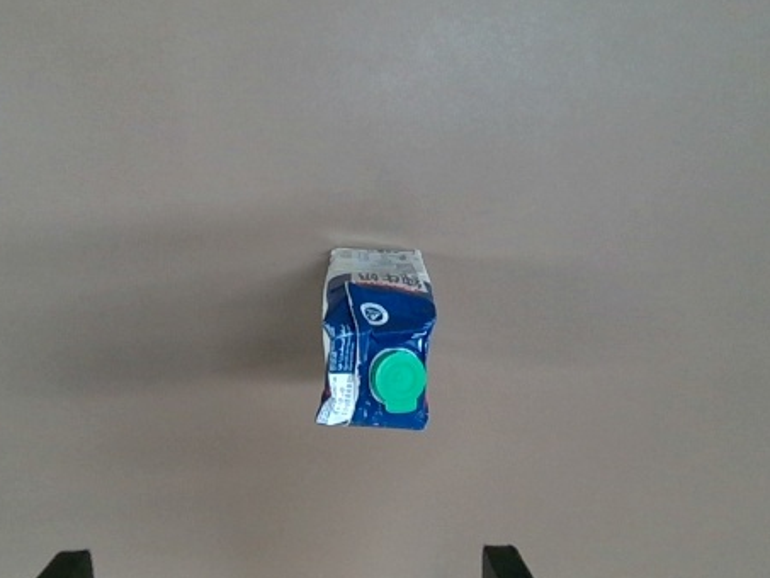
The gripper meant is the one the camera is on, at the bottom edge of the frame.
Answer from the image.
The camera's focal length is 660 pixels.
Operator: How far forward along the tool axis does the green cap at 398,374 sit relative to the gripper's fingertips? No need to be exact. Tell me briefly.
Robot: It's 212 millimetres.
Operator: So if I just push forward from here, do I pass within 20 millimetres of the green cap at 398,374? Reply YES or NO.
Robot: NO.
